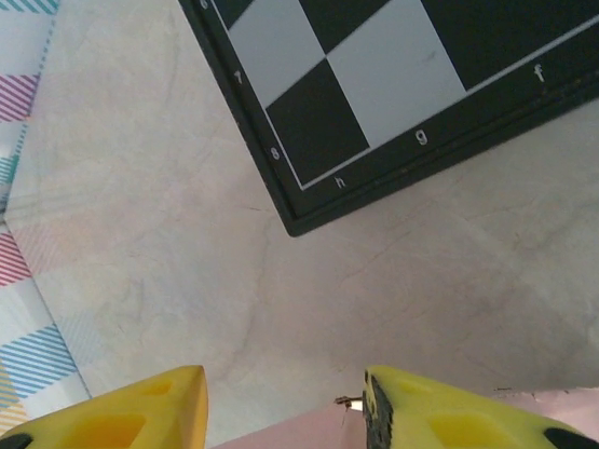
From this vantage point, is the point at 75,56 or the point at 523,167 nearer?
the point at 523,167

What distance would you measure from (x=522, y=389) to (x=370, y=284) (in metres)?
0.085

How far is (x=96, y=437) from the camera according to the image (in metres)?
0.070

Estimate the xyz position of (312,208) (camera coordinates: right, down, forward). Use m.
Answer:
(0.006, -0.007, 0.192)

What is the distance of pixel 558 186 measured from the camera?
16.6cm

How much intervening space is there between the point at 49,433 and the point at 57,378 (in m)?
0.713

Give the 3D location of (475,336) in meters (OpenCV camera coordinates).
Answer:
(0.083, 0.053, 0.205)

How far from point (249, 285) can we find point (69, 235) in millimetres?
305

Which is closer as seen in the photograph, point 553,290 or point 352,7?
point 352,7

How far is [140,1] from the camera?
0.945 feet

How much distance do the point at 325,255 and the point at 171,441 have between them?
188 millimetres

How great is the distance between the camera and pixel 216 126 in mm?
276

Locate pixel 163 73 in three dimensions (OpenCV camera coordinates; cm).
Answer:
(-9.6, -10.6, 29.5)

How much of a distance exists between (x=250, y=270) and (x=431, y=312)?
12.9 centimetres

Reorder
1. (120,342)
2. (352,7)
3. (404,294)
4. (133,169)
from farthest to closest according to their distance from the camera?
(120,342) > (133,169) > (404,294) > (352,7)

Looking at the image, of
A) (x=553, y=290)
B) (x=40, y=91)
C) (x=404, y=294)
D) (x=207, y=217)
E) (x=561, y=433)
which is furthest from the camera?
(x=40, y=91)

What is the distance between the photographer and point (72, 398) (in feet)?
2.132

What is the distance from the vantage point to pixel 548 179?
0.550 feet

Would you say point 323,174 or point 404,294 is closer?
point 323,174

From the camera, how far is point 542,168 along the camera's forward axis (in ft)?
0.551

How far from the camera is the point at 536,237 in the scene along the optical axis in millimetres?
176

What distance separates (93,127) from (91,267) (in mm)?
175

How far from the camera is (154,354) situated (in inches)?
17.03
